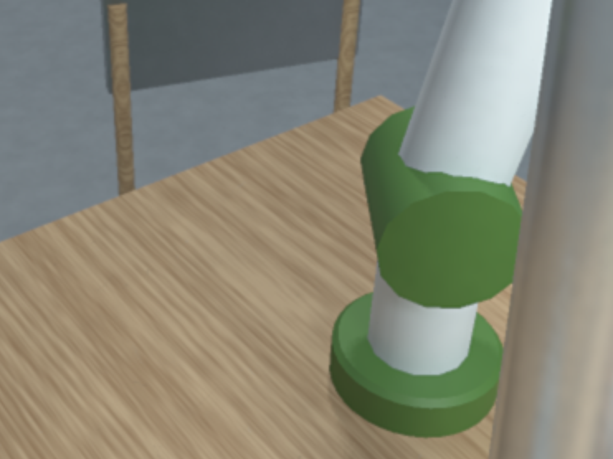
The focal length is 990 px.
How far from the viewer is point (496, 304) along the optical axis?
29.84 inches

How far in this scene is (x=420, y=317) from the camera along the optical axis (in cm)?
61.8

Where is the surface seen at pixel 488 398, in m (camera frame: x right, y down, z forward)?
(0.113, 0.106, 0.652)

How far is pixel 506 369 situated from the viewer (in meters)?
0.381

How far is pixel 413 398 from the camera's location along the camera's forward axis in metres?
0.631

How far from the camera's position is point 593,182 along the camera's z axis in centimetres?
32.1

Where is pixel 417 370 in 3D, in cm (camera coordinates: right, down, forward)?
(6.9, 8.8, 64.4)

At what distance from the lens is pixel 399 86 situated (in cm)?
293.2

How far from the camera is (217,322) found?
0.722 meters

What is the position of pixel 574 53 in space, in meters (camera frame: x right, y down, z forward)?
(0.081, -0.054, 0.308)

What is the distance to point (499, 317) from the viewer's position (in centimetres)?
74.7

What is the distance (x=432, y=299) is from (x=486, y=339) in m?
0.103

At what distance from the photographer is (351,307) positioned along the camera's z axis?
2.270 ft
